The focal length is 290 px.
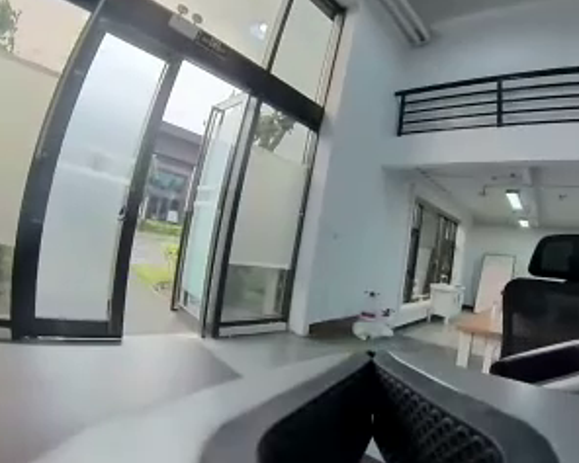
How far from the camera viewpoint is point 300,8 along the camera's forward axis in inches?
121.17

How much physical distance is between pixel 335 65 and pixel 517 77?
236.5 cm

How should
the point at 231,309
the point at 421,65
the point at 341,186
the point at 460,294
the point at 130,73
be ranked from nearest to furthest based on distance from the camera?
the point at 130,73 < the point at 231,309 < the point at 341,186 < the point at 421,65 < the point at 460,294

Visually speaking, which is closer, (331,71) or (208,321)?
(208,321)

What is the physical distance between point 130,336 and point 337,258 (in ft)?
7.33

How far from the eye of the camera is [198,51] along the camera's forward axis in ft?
7.75

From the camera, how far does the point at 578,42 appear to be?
6.898 ft

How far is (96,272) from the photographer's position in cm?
215.4

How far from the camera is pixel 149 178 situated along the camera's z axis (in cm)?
251.4

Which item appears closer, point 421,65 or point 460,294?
point 421,65

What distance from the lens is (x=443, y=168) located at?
3674 millimetres

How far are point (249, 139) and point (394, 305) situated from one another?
10.808 feet

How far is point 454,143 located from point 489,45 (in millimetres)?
1642

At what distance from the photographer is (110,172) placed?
7.049 ft

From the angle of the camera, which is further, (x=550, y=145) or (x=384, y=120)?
(x=384, y=120)

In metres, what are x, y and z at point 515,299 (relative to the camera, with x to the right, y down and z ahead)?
(0.817, 0.274, 0.877)

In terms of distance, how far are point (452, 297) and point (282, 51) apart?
208.98 inches

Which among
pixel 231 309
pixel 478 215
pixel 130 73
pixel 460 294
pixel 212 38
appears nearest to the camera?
pixel 130 73

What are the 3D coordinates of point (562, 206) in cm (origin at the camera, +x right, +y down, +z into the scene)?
(481.7, -40.2, 384.4)

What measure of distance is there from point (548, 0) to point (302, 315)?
5.39 metres

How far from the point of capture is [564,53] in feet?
7.36

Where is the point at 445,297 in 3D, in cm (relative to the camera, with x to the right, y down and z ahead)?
(307.9, 141.3, 537.2)

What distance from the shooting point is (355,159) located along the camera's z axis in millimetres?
3515
